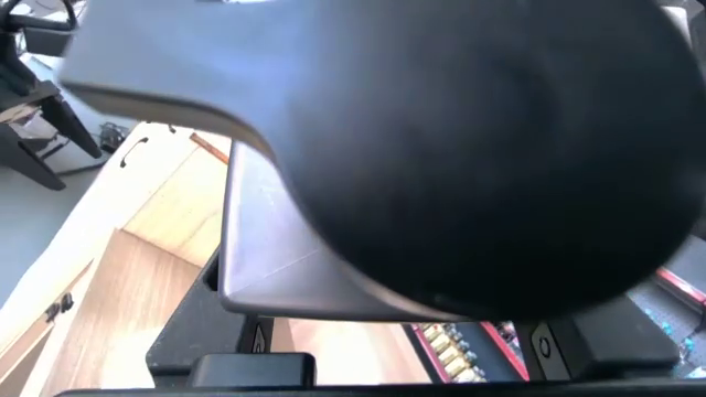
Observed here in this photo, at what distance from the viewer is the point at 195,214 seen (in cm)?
78.2

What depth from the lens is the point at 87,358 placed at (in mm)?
508

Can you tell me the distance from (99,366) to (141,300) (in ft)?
0.508

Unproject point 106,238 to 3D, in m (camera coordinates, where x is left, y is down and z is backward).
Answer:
(0.497, 0.081, -0.725)

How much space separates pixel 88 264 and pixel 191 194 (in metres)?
0.262

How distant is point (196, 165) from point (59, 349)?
0.376m

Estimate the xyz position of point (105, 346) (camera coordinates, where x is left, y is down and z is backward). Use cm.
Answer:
(37.1, 22.3, -53.9)

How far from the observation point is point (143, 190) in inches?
28.83

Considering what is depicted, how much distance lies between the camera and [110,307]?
0.597 meters

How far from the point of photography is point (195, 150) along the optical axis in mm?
720

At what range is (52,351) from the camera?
18.98 inches

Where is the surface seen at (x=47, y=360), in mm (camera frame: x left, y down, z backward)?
(398, 211, -469)

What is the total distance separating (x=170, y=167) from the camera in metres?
0.729

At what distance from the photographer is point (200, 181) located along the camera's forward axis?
0.751 m

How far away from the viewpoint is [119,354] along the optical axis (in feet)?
1.800
